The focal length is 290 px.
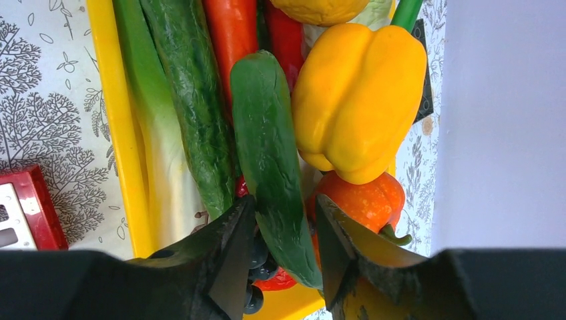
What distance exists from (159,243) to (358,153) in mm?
140

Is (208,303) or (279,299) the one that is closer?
(208,303)

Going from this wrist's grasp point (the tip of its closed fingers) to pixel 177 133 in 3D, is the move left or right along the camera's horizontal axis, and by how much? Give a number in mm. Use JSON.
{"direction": "left", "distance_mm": 66}

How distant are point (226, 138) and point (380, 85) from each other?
3.40 inches

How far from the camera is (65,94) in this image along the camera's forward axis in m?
0.193

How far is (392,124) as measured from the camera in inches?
5.89

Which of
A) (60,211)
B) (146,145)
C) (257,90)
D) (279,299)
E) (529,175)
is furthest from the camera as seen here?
(529,175)

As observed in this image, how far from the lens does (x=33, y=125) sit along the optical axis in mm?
186

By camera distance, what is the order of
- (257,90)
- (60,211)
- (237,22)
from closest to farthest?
(257,90), (237,22), (60,211)

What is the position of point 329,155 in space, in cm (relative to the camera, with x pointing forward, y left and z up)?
(15.5, -2.3, 0.4)

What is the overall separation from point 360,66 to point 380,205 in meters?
0.087

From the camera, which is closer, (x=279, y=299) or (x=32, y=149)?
(x=32, y=149)

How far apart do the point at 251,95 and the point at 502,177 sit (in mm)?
423

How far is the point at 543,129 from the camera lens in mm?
358

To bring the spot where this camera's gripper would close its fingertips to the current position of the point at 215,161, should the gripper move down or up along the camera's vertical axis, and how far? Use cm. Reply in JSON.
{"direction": "up", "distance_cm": 1.9}

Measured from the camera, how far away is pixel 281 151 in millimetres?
135

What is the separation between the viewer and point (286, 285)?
25.1 centimetres

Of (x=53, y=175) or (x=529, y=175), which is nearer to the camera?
(x=53, y=175)

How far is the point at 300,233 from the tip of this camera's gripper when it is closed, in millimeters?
19

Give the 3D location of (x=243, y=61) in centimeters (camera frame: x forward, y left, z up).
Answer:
(12.9, 1.9, 4.6)

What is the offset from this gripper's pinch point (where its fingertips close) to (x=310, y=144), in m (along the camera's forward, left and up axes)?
(0.008, -0.014, 0.029)

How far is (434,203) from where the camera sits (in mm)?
481

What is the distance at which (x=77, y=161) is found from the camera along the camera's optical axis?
20.2 cm

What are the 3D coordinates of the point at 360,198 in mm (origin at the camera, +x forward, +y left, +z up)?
(180, -47, -22)

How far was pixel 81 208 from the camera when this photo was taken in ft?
0.678

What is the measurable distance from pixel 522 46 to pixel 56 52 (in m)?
0.493

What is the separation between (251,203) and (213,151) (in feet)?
0.142
